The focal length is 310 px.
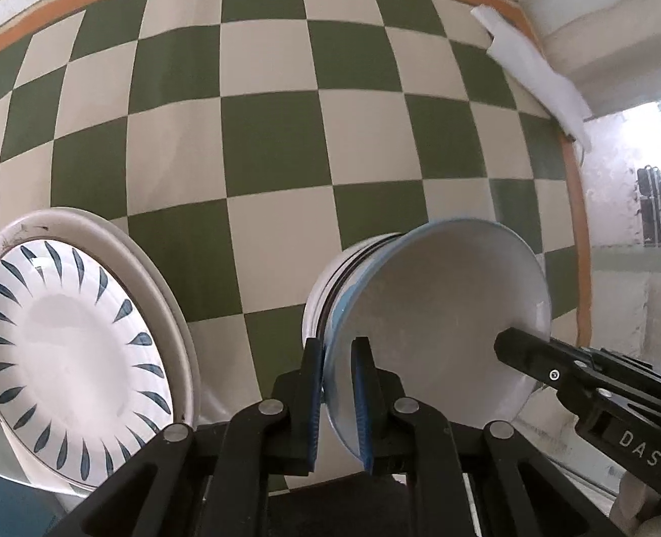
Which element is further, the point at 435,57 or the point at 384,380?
the point at 435,57

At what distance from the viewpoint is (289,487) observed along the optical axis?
0.689ft

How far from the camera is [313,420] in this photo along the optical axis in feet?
0.25

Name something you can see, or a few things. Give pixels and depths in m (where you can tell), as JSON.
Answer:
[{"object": "plate", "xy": [74, 367]}, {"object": "green-and-cream checked cloth", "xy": [282, 134], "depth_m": 0.202}, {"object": "crumpled white napkin", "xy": [534, 68], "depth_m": 0.253}]

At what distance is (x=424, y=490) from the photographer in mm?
48

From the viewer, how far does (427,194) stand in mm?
232

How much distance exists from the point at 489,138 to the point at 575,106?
0.20 metres

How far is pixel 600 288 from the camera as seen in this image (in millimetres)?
382

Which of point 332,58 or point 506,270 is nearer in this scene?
point 506,270

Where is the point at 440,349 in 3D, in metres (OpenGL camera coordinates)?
(0.063, -0.047, -0.167)

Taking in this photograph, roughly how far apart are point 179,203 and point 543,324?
0.23 metres

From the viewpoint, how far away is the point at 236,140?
0.636 feet

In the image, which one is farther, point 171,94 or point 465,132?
point 465,132

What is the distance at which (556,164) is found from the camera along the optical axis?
10.96 inches

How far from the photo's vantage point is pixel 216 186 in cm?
19.2

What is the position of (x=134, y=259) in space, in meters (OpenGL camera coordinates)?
(-0.106, 0.004, -0.143)

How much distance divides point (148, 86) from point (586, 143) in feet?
1.61

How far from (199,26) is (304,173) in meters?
0.16
